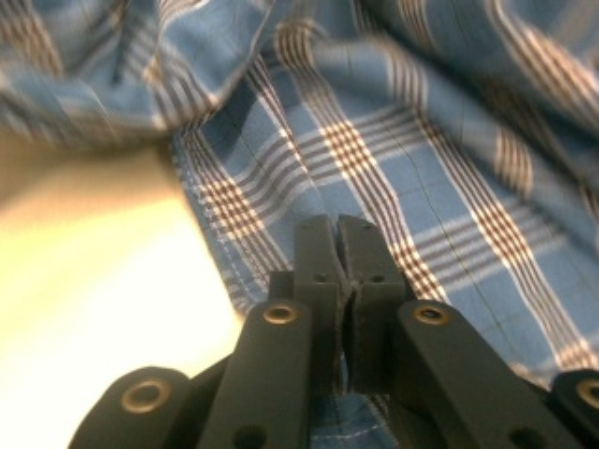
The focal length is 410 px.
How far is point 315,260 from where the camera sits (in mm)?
83

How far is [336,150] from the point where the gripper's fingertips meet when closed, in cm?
3.1

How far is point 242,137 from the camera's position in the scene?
0.121 m

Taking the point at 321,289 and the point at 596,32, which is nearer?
the point at 321,289

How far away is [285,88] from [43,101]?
0.068m

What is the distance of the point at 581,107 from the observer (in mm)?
121

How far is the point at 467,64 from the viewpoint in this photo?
13.4 cm

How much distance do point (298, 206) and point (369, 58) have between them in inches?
2.37

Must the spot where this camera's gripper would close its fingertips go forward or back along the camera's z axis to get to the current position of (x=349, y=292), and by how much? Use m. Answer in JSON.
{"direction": "back", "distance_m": 0.033}

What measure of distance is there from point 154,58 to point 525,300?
0.400 ft

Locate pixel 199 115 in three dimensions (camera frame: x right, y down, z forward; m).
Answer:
(-0.027, -0.030, 0.110)

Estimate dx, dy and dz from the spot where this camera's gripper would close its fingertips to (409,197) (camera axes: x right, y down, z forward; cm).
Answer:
(2.4, -1.6, 0.7)

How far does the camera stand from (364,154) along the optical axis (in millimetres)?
124

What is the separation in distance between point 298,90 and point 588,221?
10.1 centimetres

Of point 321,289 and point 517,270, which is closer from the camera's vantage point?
point 321,289

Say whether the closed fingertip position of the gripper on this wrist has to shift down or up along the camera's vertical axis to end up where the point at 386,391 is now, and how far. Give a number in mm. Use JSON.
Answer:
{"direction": "down", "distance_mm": 25}

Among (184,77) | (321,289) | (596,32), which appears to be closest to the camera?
(321,289)

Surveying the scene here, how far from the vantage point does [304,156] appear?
0.390 feet

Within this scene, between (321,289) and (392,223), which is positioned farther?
(392,223)

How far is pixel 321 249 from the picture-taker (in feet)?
0.286

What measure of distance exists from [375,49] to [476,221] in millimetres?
65

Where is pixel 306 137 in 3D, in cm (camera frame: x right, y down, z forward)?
(0.2, -2.6, 12.3)

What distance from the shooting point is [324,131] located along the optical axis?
126 mm

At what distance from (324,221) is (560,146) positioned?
0.088m

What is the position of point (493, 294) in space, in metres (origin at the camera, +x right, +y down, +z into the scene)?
(0.053, 0.019, 0.111)

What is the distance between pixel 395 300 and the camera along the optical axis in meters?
0.077

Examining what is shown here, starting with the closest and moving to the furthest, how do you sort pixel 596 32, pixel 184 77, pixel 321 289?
pixel 321 289, pixel 184 77, pixel 596 32
